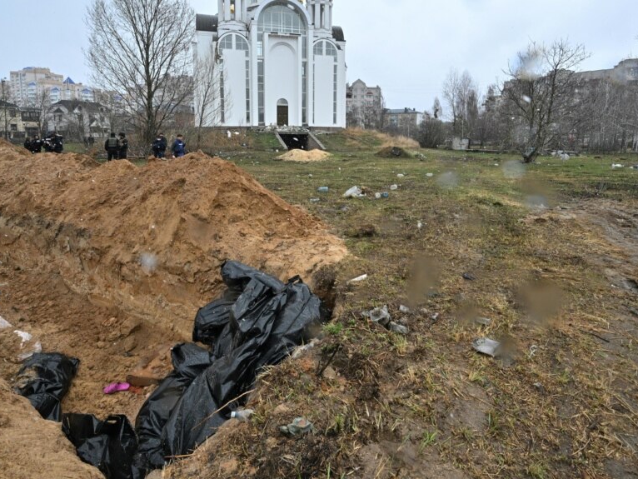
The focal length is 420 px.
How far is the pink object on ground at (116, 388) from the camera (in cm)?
437.1
